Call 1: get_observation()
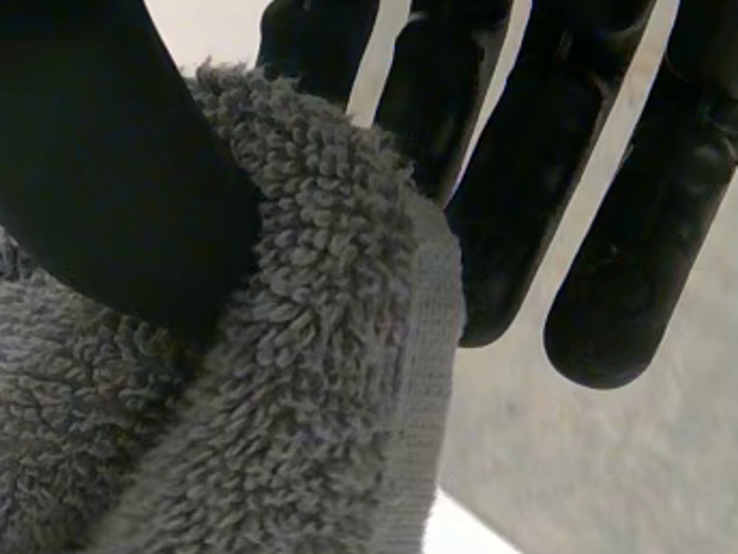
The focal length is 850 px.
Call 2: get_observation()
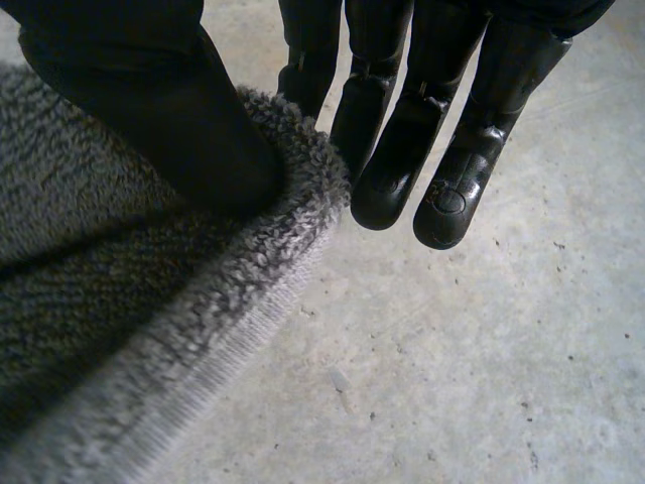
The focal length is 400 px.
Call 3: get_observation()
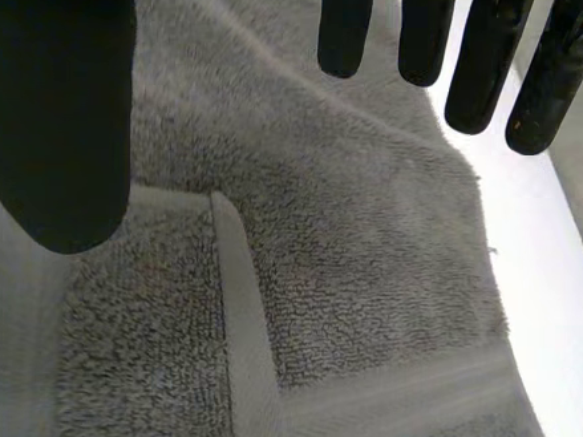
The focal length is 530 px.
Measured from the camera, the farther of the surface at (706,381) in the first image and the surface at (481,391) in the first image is the surface at (481,391) in the first image.
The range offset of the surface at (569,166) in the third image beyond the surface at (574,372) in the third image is 11.2 centimetres.
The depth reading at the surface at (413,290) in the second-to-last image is 69.0 centimetres.
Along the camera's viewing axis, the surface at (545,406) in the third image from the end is 72.1 centimetres out.
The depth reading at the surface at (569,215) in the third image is 53.7 centimetres.
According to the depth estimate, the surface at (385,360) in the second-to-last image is 64.4 centimetres from the camera.
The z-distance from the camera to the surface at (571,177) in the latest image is 54.8 centimetres.
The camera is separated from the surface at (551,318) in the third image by 44.9 centimetres.
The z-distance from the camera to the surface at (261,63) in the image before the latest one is 79.3 centimetres.
